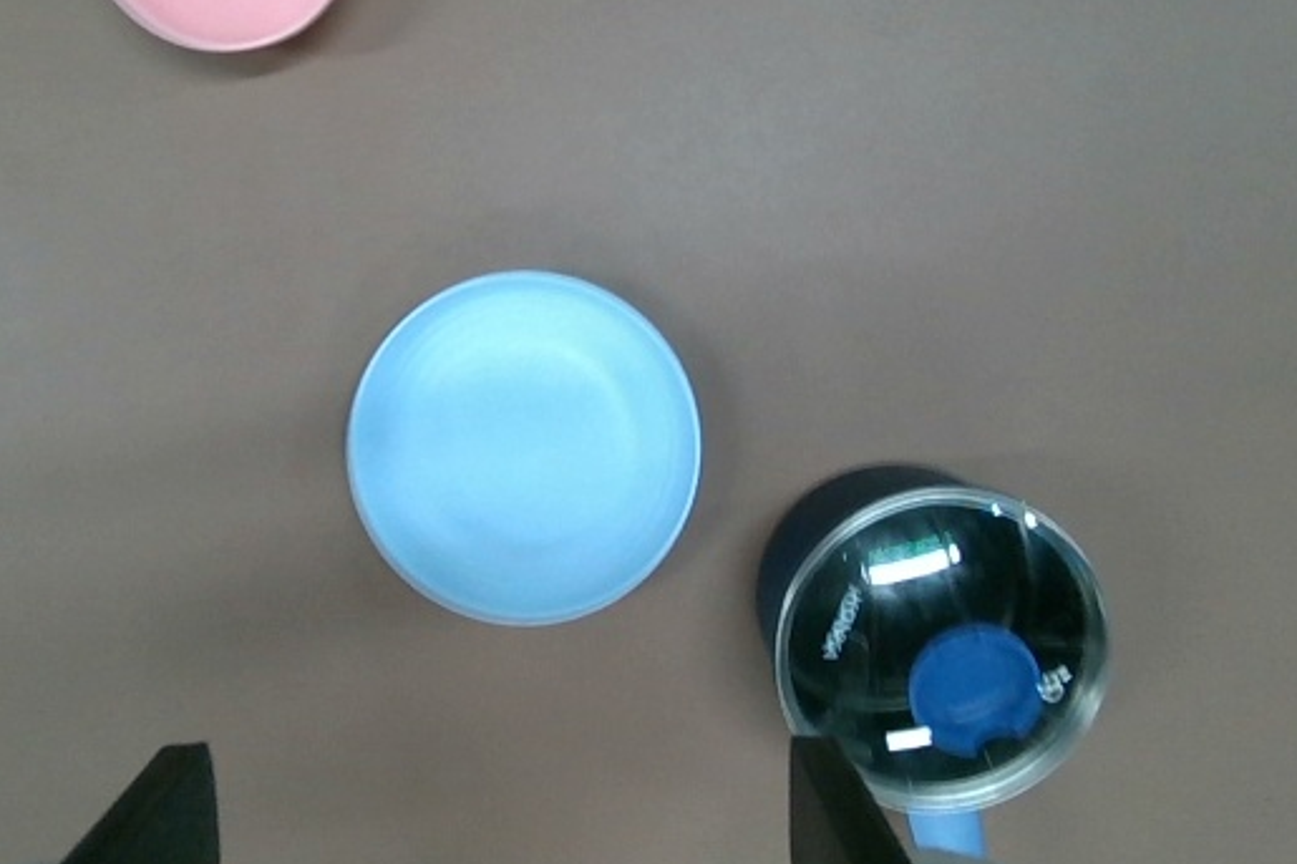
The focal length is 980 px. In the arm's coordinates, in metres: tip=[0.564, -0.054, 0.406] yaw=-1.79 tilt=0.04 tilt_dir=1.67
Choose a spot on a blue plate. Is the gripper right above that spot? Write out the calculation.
Blue plate: at (525, 429)
Going straight down, the gripper lands at: (571, 414)
Offset right in the picture ≈ -0.027 m
Offset up in the picture ≈ -0.009 m
Picture right, in the arm's axes = (cos(yaw), sin(yaw)) = (cos(-1.79), sin(-1.79)) = (-0.217, -0.976)
Picture up, in the arm's axes = (-sin(yaw), cos(yaw)) = (0.976, -0.217)
Move = offset right * picture right + offset up * picture up = -0.027 * (-0.217, -0.976) + (-0.009) * (0.976, -0.217) = (-0.003, 0.028) m
Goal = tip + move = (0.564, -0.054) + (-0.003, 0.028) = (0.561, -0.026) m
Distance to move = sqrt((-0.003)^2 + 0.028^2) = 0.028 m
Lined up (within 0.02 m)? 0.028 >= 0.02, so no
